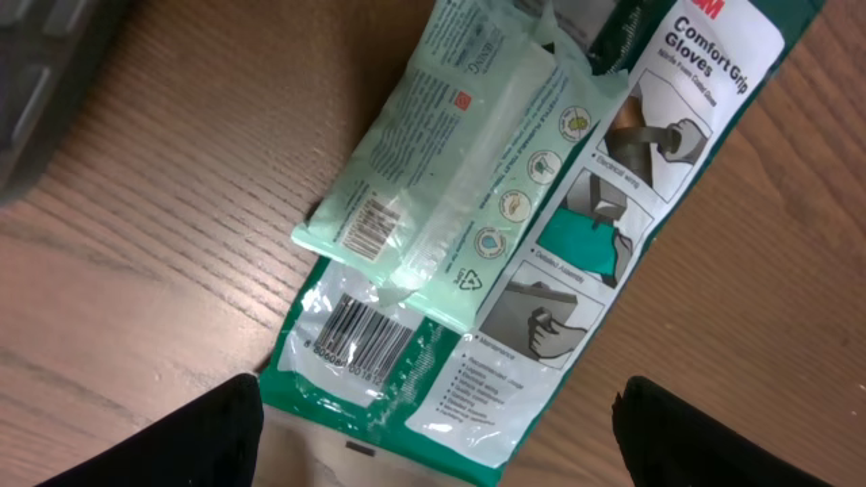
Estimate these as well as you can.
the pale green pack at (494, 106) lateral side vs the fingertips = Right
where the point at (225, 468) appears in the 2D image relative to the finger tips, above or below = Below
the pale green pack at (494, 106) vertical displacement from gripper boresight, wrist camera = Up by 4.8 cm
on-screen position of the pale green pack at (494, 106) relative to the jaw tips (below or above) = Above
